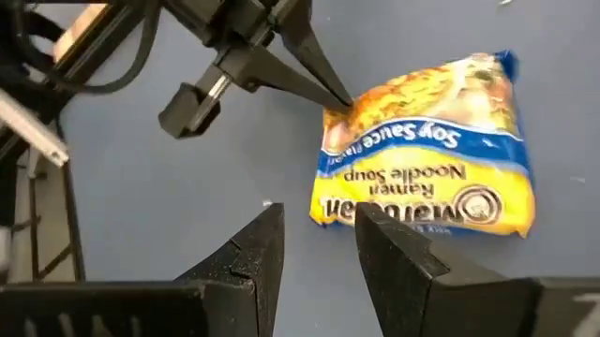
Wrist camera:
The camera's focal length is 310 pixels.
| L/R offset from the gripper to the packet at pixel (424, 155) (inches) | 2 right |
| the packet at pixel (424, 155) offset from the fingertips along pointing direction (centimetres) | 6 |
